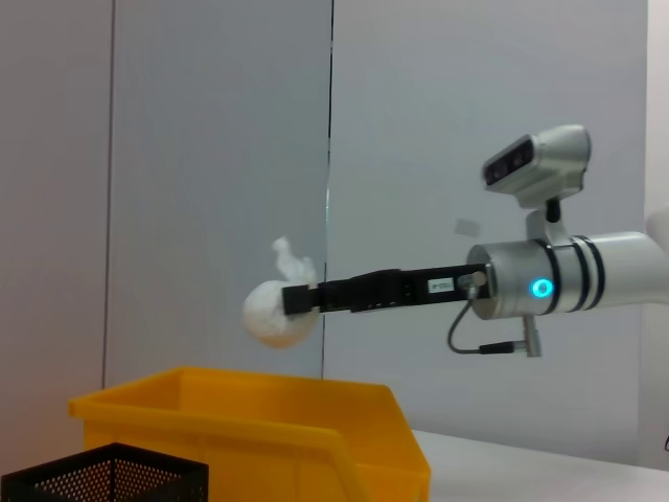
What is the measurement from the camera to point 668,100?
217.6 cm

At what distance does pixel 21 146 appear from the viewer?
46.9cm

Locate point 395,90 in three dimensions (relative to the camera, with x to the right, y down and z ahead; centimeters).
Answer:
(9.3, -22.4, 87.3)

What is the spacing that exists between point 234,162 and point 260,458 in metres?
0.397

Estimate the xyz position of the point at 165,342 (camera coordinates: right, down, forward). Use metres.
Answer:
(-0.155, 0.085, 0.612)

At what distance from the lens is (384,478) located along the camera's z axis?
0.480m

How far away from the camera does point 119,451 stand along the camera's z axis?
0.368 metres

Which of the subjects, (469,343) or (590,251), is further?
(469,343)

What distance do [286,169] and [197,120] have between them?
0.601 ft

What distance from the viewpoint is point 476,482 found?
64.2cm

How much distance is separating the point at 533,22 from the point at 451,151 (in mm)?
185

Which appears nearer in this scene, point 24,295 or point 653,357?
point 24,295

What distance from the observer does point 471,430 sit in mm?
825

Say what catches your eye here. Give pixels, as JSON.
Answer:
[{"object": "paper ball", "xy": [274, 312]}]

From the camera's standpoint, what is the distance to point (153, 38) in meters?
0.589

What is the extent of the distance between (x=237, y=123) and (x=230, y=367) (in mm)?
271

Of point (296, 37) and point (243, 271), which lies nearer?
point (243, 271)

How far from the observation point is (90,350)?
532 mm
